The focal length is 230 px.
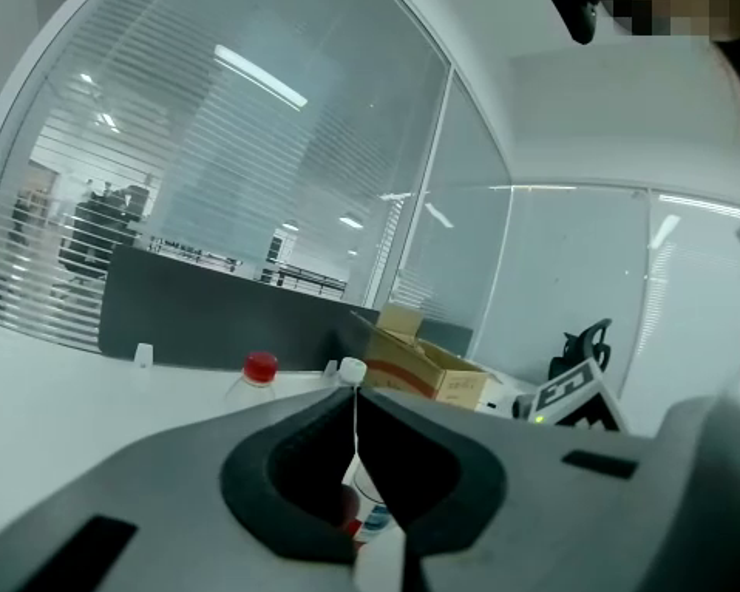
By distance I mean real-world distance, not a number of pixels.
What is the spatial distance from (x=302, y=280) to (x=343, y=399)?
64.0cm

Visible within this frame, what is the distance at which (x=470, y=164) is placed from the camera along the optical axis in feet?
3.940

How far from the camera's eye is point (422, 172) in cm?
94.0

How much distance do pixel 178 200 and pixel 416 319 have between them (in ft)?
2.498

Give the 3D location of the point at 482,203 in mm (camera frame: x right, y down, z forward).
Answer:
(763, -605, 1409)

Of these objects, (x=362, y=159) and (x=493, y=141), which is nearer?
(x=362, y=159)

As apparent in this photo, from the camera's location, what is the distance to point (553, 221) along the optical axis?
61.53 inches

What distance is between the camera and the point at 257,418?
0.243 feet

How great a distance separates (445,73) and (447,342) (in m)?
1.533

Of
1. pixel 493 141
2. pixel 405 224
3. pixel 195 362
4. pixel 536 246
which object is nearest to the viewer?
pixel 195 362

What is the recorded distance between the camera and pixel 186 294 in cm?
42.1

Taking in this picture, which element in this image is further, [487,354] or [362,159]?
[487,354]

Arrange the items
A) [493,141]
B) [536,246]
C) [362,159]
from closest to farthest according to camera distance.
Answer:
[362,159] → [493,141] → [536,246]

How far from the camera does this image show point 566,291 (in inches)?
58.05

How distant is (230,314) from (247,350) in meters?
0.112

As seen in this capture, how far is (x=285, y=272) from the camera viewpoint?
0.659 meters

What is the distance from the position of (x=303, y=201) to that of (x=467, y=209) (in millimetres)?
1030

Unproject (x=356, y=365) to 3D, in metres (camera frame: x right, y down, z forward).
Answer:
(-0.017, 0.089, 0.292)

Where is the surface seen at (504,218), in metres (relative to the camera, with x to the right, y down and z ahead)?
(1.149, -0.632, 1.772)

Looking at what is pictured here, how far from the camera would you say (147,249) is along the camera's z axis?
38.9cm

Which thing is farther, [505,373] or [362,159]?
[505,373]

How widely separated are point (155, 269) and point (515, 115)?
271.7 cm

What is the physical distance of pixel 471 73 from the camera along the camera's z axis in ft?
3.349
